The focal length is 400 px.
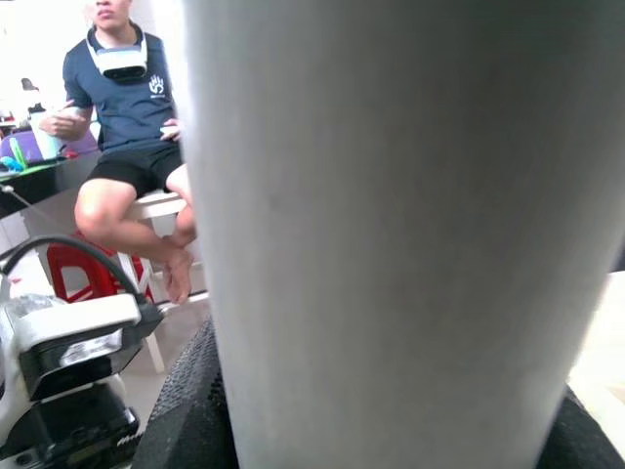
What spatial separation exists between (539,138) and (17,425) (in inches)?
9.81

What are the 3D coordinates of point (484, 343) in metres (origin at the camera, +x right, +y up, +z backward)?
(0.022, -0.014, -0.050)

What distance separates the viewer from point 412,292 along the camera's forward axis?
0.155ft

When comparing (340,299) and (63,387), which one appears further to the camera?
(63,387)

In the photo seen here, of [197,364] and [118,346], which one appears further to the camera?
[118,346]

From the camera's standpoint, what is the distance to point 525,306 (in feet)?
0.159

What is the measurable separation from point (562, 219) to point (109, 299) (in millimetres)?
193

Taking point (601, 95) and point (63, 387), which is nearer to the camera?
point (601, 95)

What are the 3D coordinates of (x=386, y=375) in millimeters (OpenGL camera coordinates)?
(10, -19, -52)

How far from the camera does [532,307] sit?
0.049m

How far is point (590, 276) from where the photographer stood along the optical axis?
0.050 meters

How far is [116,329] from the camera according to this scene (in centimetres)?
17.8

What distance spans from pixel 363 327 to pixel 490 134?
1.05 inches

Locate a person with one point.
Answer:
(122, 128)

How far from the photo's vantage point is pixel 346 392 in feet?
0.179

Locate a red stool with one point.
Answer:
(77, 270)

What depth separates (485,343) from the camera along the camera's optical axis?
5.0 cm

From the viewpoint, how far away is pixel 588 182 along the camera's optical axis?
4.4 centimetres

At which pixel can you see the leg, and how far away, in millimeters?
(391, 225), 44 millimeters

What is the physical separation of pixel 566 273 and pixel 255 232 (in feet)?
0.126
